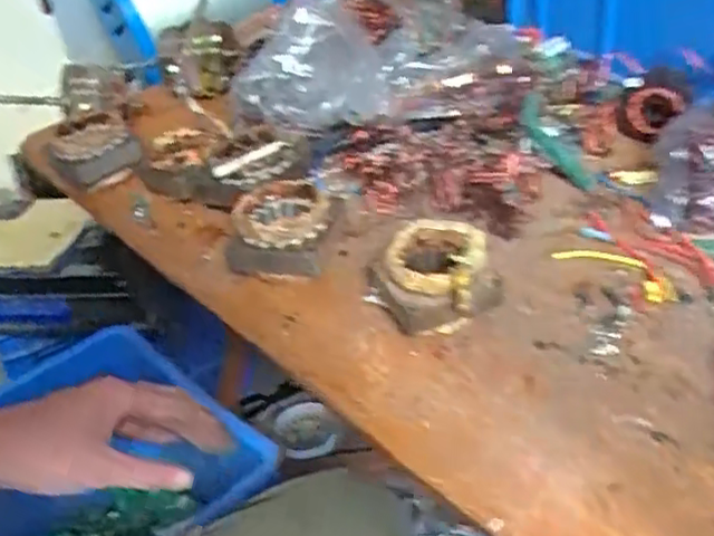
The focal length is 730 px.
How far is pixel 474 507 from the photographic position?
1.316ft

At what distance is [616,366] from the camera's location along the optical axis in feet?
1.526

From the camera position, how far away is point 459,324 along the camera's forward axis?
49.4 centimetres

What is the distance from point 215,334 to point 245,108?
470 millimetres

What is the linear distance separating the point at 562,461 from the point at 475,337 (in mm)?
113

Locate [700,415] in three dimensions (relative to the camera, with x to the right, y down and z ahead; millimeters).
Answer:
(199, 86, 426)

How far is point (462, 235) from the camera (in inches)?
19.89

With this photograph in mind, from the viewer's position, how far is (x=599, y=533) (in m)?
0.374

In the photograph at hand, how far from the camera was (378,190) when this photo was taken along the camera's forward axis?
0.635 meters

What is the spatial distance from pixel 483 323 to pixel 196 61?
1.771ft

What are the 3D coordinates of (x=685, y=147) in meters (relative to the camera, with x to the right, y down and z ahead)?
(0.256, -0.094, 0.572)

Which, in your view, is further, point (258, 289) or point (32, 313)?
point (32, 313)

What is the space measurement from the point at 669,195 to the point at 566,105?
7.66 inches

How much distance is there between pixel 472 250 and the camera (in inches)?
19.42

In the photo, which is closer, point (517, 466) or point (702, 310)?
point (517, 466)

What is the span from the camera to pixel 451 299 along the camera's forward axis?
0.482 meters

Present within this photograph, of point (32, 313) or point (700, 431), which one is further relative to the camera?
point (32, 313)

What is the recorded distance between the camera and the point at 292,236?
1.811 feet

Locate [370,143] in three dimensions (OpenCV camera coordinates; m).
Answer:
(0.013, -0.113, 0.667)

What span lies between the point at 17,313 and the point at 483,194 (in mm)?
896

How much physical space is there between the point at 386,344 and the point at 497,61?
0.352m

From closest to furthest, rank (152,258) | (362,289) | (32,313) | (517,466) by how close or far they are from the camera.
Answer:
(517,466) < (362,289) < (152,258) < (32,313)

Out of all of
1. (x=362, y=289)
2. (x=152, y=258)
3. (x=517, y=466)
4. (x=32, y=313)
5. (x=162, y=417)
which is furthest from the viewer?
(x=32, y=313)
